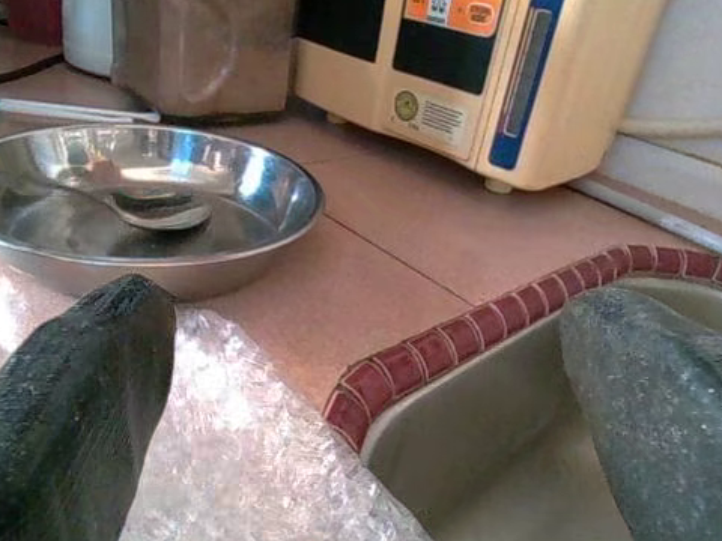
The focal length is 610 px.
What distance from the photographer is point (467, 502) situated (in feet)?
1.102

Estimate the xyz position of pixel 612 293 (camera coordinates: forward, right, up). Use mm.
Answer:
(93, 38, -4)

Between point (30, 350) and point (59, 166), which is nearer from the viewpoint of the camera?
point (30, 350)

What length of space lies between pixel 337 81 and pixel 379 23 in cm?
5.4

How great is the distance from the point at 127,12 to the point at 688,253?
1.323 feet

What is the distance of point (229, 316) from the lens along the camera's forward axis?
0.781ft

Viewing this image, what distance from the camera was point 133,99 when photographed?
468 millimetres

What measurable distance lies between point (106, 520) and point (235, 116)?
399 mm

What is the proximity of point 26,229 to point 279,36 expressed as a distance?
241 mm

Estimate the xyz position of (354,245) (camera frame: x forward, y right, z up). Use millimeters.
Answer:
(311, -4, 13)

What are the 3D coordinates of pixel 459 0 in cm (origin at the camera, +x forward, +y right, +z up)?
(35.4, 5.6, 15.6)

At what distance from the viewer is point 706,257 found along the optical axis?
37.4 cm

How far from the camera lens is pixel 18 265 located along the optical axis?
0.699ft

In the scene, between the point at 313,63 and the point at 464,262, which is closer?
the point at 464,262

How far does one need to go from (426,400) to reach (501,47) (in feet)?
0.693

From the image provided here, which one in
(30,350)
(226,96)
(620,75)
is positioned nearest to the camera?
(30,350)

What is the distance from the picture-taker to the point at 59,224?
0.897 ft

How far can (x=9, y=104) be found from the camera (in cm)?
38.3

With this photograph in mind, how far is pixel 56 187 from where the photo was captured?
29.0 cm

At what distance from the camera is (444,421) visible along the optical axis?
26.3 cm

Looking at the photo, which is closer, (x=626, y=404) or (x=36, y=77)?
(x=626, y=404)

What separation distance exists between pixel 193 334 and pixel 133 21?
29.3 centimetres

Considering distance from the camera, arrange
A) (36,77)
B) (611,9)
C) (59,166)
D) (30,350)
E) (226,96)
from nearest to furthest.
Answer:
(30,350), (59,166), (611,9), (226,96), (36,77)
